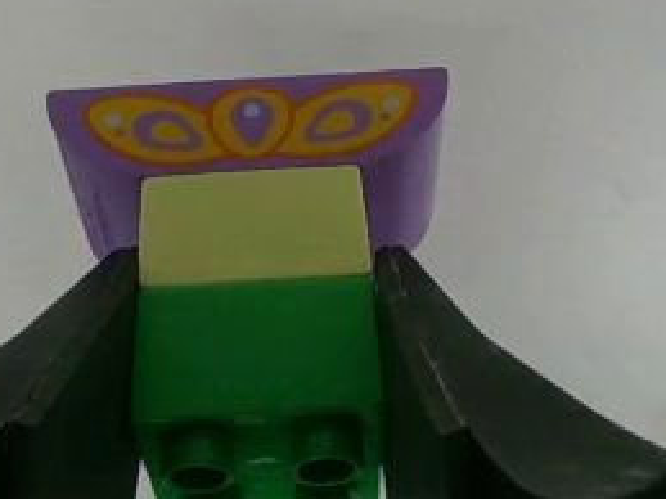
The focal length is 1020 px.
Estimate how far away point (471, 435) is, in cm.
7.9
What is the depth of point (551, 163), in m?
0.346
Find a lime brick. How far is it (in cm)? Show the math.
Location: (258, 222)
Endpoints: (140, 232), (363, 219)
Size in the image = sqrt((363 - 140)^2 + (232 - 219)^2) = 223 px
Real size ≈ 3.0 cm
Depth = focal length * real size / size in the image = 1020 * 3.0 / 223 = 13.7 cm
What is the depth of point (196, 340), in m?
0.128
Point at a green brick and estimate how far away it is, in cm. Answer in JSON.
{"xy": [258, 374], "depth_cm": 12.5}
